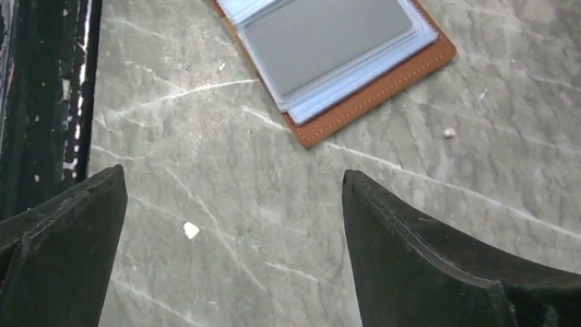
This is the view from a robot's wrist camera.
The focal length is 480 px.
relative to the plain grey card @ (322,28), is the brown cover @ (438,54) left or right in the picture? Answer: right
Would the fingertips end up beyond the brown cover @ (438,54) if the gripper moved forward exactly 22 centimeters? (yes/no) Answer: yes
